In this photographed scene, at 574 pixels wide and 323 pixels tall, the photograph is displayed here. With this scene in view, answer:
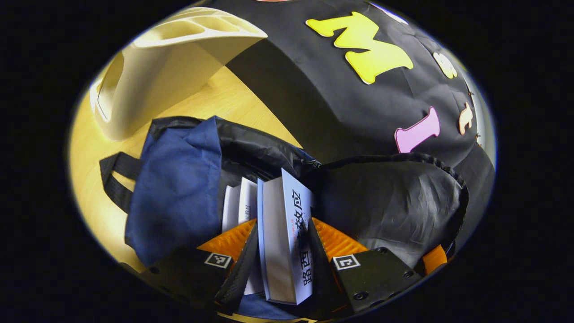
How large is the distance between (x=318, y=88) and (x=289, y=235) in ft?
1.446

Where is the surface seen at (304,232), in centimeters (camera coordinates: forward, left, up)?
(12.6, -1.8, -7.8)

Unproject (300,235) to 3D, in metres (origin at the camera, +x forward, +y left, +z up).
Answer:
(0.118, -0.013, -0.077)

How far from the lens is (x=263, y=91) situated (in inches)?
15.96

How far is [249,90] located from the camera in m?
0.394

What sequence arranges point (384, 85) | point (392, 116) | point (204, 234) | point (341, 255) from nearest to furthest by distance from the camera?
point (341, 255)
point (204, 234)
point (384, 85)
point (392, 116)

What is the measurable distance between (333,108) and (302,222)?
418 millimetres

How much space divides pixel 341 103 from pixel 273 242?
462 millimetres

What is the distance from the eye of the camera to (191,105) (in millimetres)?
197

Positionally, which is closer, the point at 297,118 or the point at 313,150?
the point at 297,118

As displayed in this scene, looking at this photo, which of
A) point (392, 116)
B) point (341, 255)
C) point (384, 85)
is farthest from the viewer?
point (392, 116)

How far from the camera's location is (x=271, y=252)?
10.2cm

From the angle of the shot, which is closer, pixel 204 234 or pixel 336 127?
pixel 204 234

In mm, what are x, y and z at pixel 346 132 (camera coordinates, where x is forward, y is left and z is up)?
(464, -215, 125)

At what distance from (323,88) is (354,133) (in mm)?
209

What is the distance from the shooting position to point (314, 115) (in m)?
0.445

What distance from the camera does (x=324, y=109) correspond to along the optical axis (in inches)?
16.70

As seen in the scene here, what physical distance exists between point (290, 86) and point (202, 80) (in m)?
0.281

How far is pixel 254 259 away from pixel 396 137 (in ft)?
1.908

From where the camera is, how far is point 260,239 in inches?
4.40

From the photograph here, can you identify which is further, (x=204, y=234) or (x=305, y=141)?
(x=305, y=141)

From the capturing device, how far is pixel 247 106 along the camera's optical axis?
0.354 m

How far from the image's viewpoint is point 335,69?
13.01 inches
